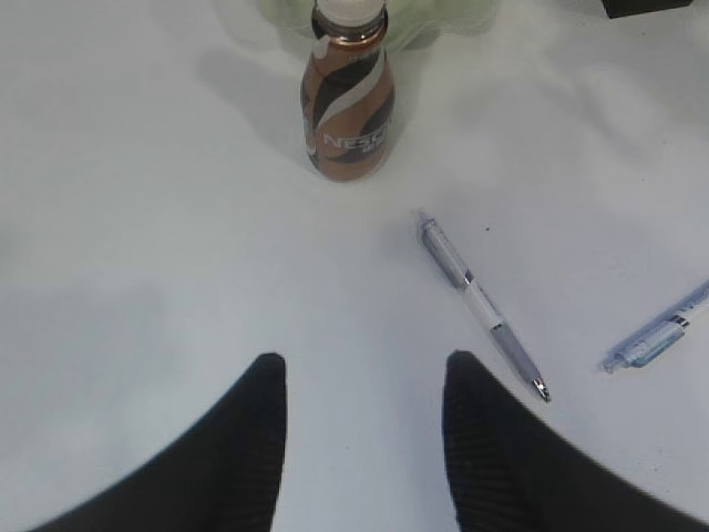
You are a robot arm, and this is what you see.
Input: Camera distance of the spot at [12, 32]? Roughly is fine. Say it as you would aloud.
Output: sixteen inches
Input: Check whether the distance from the camera to the spot at [422, 438] is below 10 inches. Answer yes or no.
Output: no
Input: What distance separates the spot at [9, 370] from the camera? Roughly is fine. Say it as you would aloud.
Output: fourteen inches
Input: Does the spot at [499, 96] appear closer to the camera than the spot at [338, 94] in this picture? Answer yes or no.
Output: no
Input: What's the depth of the spot at [94, 27] in this frame? Roughly is fine. Say it as you would aloud.
Output: seventeen inches
